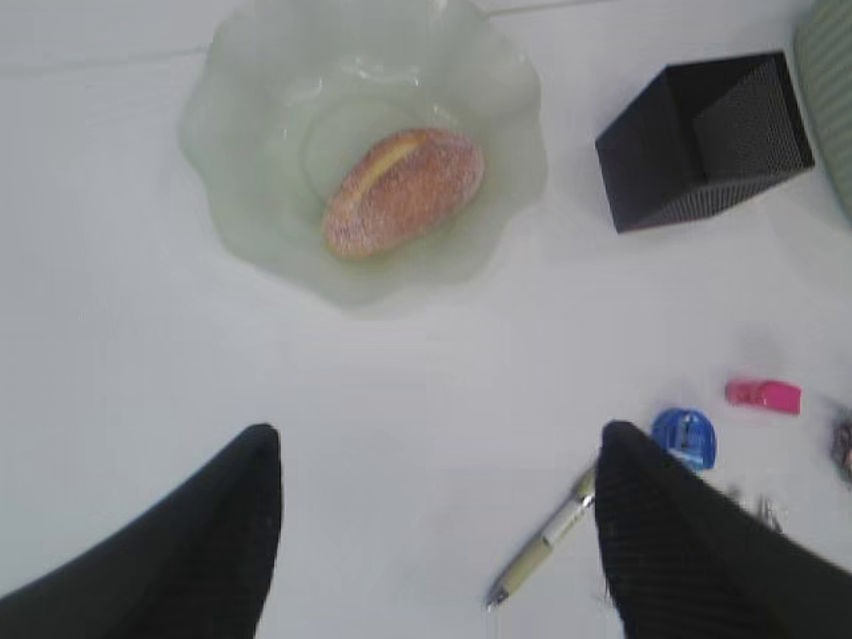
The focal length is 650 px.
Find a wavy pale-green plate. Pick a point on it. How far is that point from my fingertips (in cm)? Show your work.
Where the fingertips would meet: at (439, 471), depth ≈ 12.0 cm
Wavy pale-green plate: at (254, 127), depth ≈ 41.8 cm
Ahead = object depth - fingertip depth = 41.8 - 12.0 = 29.8 cm
Right of the fingertips ≈ -11.2 cm
Down from the fingertips ≈ -14.1 cm
Straight-line distance = √(ahead² + right² + down²) = √(29.8² + (-11.2)² + (-14.1)²) = 34.8 cm
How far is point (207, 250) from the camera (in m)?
0.423
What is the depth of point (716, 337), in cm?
44.8
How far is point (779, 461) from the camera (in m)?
0.439
